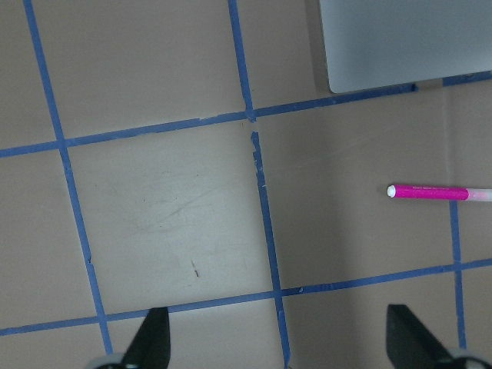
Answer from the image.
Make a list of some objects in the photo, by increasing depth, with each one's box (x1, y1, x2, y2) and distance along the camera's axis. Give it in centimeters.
- silver laptop: [320, 0, 492, 93], 41.7 cm
- pink marker: [387, 184, 492, 201], 44.6 cm

